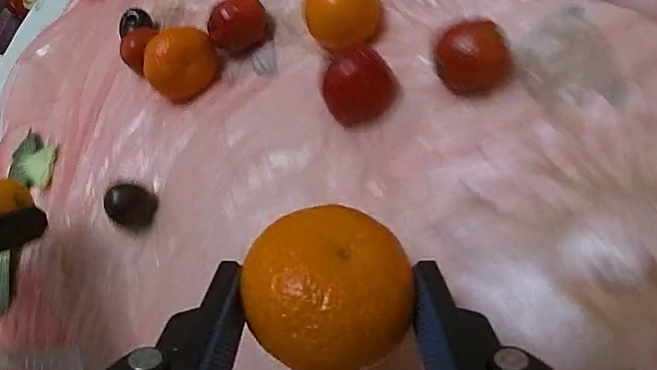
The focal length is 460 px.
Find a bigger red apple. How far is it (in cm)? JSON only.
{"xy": [358, 86], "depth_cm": 18.9}
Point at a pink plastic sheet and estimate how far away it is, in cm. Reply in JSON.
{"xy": [626, 210], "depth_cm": 13.1}
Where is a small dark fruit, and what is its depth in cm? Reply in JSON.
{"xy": [132, 206], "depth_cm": 21.9}
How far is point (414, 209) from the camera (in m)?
0.164
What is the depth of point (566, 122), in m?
0.155
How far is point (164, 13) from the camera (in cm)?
31.9
